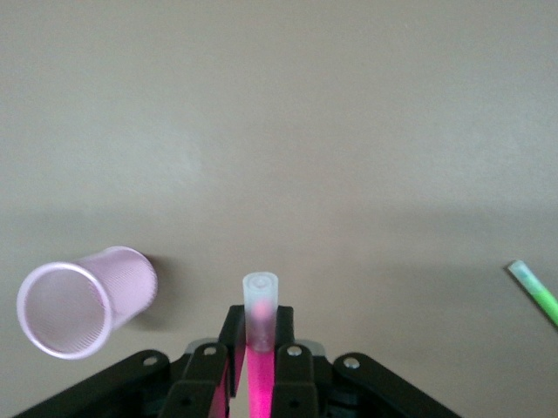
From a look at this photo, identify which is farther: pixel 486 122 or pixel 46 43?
pixel 46 43

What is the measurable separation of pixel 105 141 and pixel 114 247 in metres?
0.124

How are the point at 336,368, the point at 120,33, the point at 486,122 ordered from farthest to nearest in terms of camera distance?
1. the point at 120,33
2. the point at 486,122
3. the point at 336,368

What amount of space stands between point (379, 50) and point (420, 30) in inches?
1.78

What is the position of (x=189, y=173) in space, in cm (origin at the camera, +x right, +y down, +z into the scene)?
(-10.4, -4.4, 38.3)

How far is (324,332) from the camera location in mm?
387

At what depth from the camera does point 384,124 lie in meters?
0.360

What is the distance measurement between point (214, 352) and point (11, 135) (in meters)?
0.431

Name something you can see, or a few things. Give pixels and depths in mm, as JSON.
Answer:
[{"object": "bright pink marker", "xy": [258, 347], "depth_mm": 152}]

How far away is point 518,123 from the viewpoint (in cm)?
35.0

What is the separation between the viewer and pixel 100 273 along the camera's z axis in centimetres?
31.1

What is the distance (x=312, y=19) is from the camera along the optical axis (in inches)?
14.01

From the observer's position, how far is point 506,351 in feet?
1.221

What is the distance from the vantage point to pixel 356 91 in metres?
0.359

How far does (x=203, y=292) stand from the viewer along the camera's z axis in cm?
39.4

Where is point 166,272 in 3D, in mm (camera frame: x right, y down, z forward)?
(-136, 70, 396)

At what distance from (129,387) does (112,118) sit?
359 millimetres

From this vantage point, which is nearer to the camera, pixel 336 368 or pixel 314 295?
pixel 336 368
